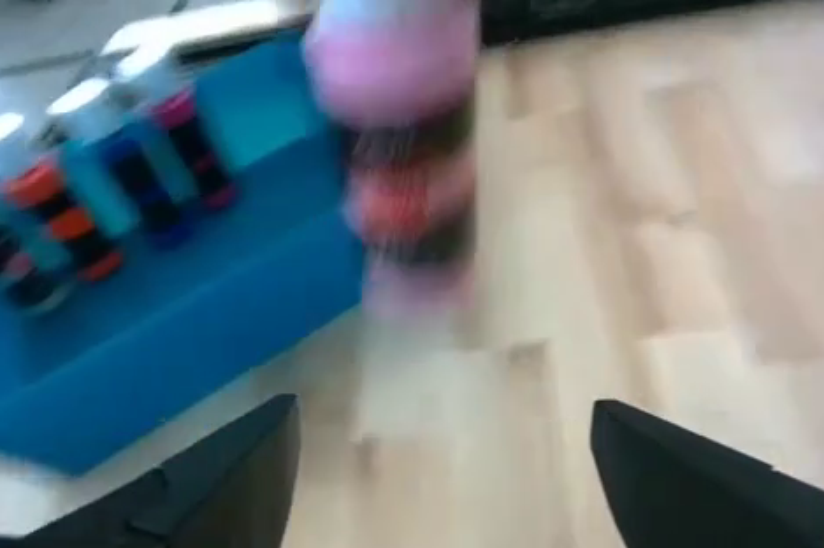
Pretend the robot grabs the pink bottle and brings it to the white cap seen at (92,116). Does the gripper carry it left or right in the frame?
left

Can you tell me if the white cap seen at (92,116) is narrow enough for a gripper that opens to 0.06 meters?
yes

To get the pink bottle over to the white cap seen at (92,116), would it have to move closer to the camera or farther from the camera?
farther

